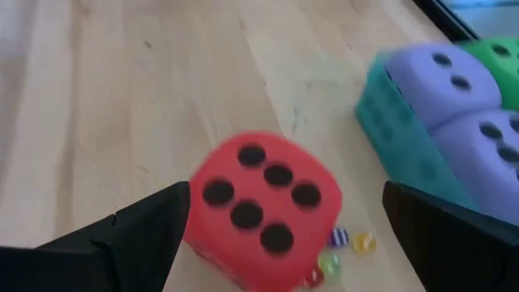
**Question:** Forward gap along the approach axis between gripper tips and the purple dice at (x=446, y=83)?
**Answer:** 4.5 inches

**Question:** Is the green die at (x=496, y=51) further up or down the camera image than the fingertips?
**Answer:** up

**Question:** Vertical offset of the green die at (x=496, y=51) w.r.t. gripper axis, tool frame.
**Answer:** 2.2 inches up

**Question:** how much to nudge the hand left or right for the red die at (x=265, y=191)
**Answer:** 0.3 inches to the left

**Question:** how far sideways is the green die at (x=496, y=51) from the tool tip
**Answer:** 8.2 inches to the right

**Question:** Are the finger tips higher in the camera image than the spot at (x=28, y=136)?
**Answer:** no

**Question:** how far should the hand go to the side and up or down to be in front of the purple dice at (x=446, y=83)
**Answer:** 5.3 inches to the right, 1.2 inches up

